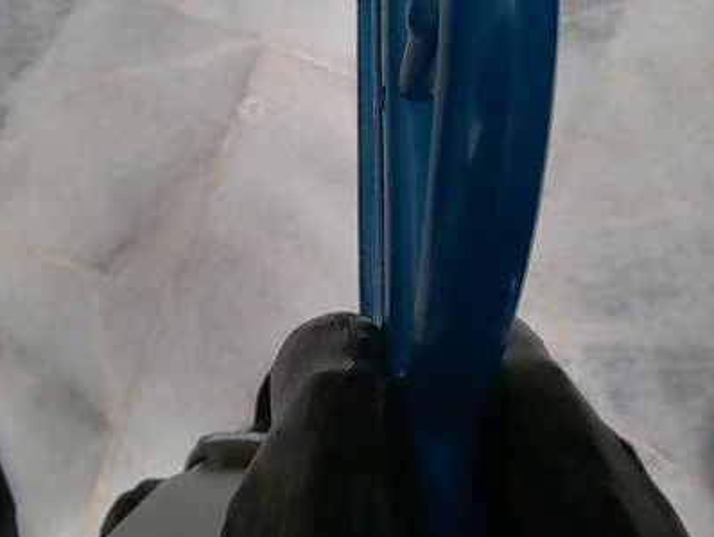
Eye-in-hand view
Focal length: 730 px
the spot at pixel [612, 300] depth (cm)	65.8
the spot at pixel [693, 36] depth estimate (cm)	66.7
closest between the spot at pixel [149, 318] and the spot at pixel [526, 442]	spot at pixel [526, 442]
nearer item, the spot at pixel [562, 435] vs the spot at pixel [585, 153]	spot at pixel [562, 435]
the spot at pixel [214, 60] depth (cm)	64.8
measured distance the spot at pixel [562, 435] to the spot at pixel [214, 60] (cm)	63.6
